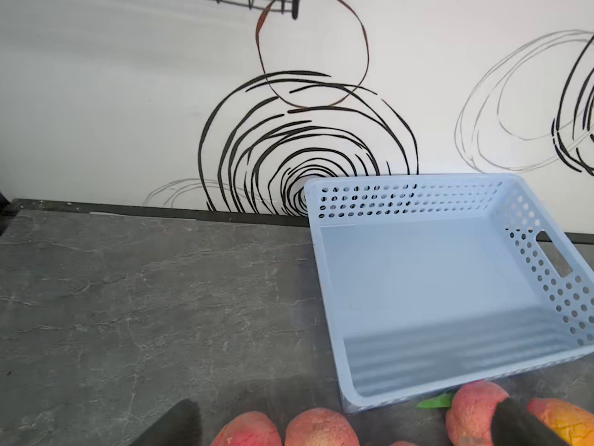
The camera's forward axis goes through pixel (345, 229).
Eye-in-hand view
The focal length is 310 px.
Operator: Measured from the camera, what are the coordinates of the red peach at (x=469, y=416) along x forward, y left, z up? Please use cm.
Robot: 28.8, -11.6, -15.7
